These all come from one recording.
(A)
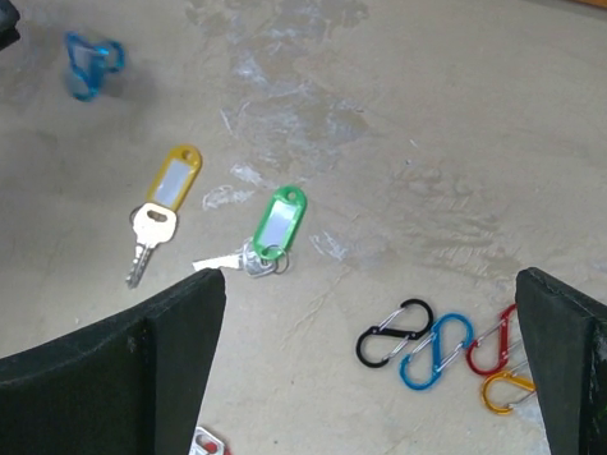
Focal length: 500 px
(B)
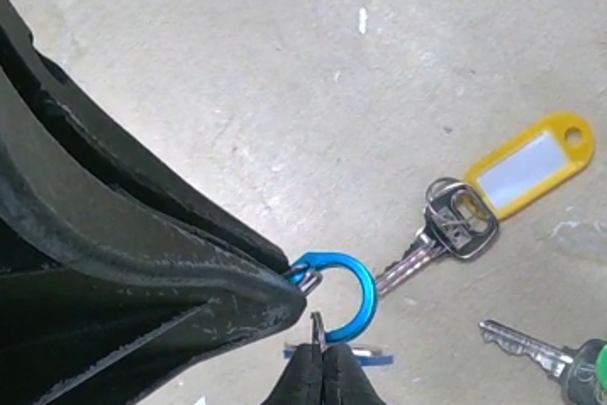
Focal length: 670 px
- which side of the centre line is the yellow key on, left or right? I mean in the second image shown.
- Right.
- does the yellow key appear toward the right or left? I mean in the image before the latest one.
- Left.
